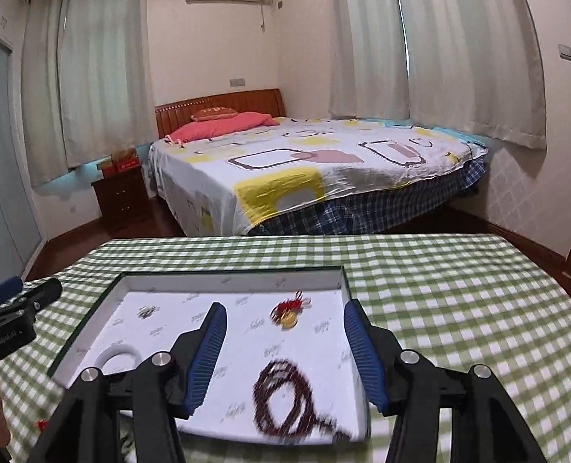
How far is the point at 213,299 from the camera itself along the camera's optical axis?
0.325 meters

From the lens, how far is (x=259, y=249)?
0.465 metres

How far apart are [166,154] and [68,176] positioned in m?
1.332

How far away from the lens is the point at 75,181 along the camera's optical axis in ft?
5.924

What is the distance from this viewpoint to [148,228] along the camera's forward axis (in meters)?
1.851

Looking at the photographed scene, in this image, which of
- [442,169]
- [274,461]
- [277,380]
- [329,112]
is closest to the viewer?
[274,461]

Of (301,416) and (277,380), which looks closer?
(301,416)

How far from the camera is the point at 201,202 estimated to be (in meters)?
0.722

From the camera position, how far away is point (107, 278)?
408 millimetres

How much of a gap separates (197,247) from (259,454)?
406 mm

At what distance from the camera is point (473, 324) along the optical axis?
0.750 ft

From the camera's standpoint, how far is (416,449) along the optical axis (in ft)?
0.125

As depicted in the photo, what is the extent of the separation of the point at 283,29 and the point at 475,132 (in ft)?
7.432

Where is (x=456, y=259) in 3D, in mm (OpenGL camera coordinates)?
(278, -43, -358)

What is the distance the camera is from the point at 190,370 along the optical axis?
0.234ft

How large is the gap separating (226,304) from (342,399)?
0.187m

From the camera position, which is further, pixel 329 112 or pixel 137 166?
pixel 329 112

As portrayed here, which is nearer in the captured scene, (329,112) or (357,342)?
(357,342)

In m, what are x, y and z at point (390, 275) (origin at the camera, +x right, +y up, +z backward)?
(0.149, -0.061, -0.345)

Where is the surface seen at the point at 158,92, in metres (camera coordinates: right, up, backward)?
(-1.197, 1.339, -2.013)

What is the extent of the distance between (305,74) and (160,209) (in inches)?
74.90

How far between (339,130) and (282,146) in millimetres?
590

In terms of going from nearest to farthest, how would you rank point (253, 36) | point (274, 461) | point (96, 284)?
point (274, 461) < point (96, 284) < point (253, 36)
